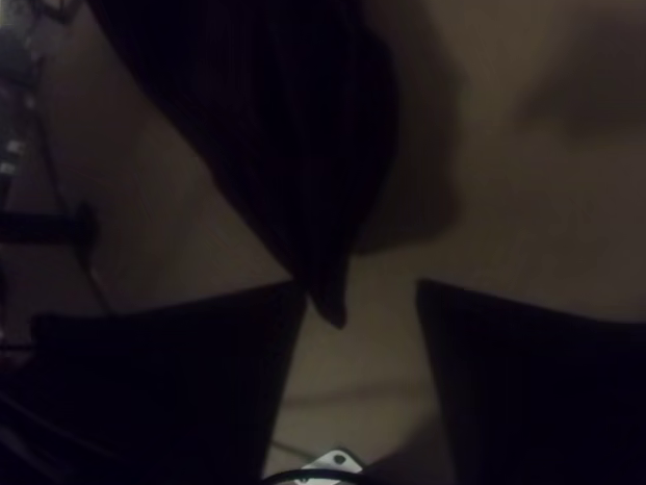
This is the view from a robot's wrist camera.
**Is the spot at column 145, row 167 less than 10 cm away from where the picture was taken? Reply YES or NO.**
NO

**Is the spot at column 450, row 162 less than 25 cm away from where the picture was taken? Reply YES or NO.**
YES

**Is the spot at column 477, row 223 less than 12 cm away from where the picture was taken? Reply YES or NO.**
NO

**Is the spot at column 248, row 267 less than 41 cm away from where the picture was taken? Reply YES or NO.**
YES

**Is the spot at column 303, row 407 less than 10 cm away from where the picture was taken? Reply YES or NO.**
NO

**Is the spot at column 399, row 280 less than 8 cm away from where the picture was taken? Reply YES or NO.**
NO

